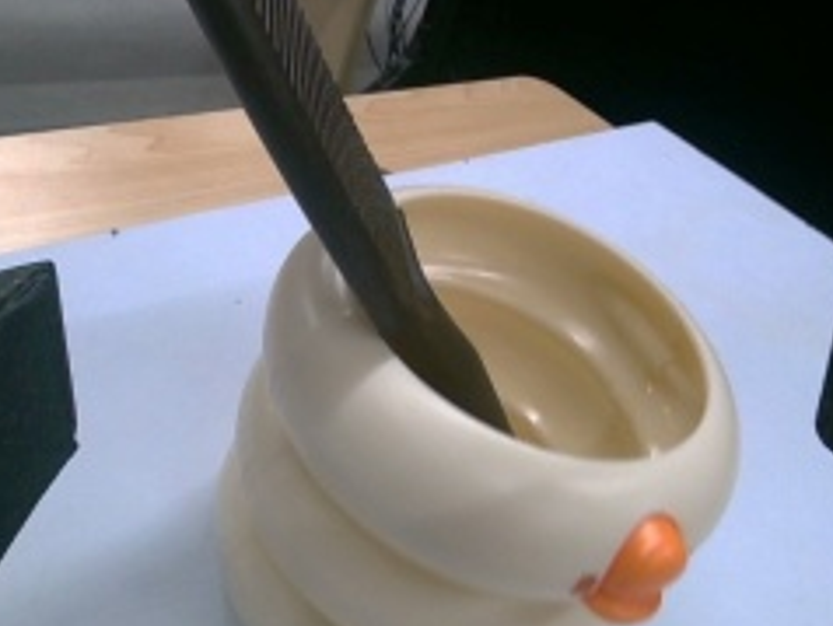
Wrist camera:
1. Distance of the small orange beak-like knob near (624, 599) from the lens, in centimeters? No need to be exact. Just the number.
13
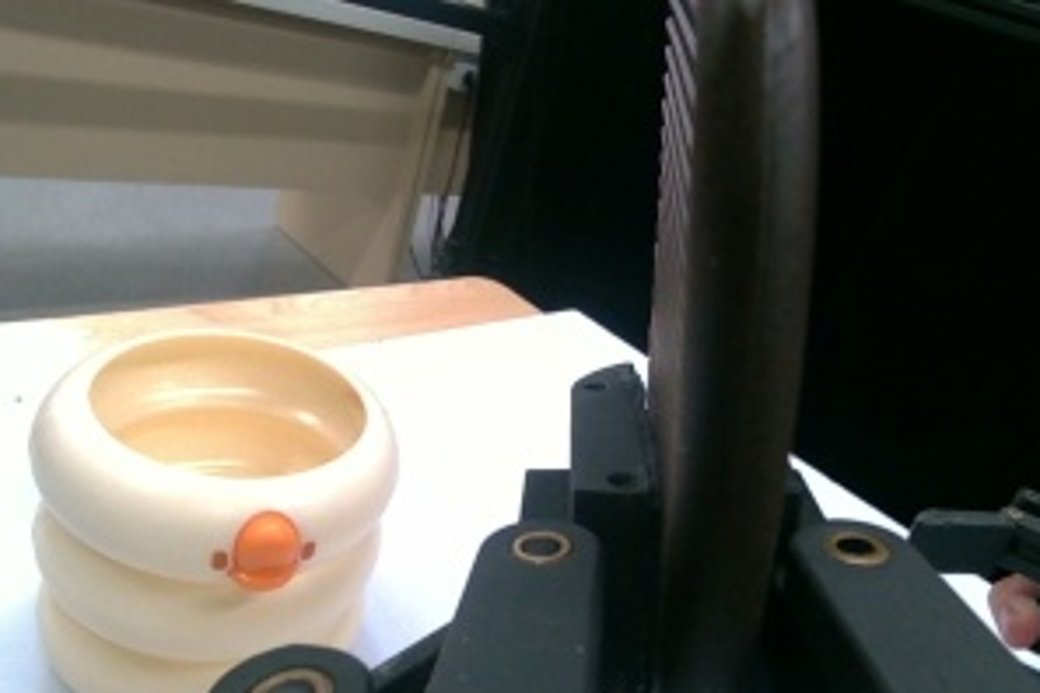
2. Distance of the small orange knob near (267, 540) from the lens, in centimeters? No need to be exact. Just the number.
20
